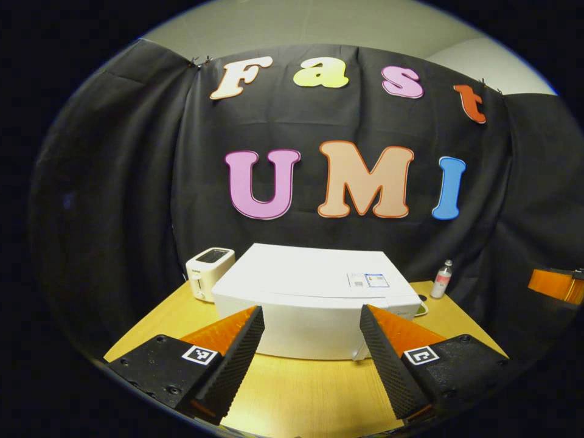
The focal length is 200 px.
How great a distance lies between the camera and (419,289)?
62.6 centimetres

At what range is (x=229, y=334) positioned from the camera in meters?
0.099

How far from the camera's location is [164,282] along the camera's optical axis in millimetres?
746

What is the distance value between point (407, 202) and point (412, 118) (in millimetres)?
393

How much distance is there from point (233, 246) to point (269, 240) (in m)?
0.169

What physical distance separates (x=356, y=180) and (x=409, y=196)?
0.731 ft

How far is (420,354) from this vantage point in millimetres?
54

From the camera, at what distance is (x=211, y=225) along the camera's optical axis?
31.39 inches

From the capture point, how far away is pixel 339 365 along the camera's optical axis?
329 mm

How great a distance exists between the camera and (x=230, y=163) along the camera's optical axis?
753 millimetres

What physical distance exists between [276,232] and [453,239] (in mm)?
742

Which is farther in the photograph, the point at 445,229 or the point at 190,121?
the point at 190,121

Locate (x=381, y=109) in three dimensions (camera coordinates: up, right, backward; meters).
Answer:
(0.494, 0.336, -0.590)

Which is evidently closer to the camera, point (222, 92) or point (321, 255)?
point (321, 255)

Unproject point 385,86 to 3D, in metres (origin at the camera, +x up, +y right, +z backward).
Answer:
(0.630, 0.362, -0.547)

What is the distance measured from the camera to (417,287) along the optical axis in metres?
0.644

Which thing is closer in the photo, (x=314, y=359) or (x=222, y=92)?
(x=314, y=359)
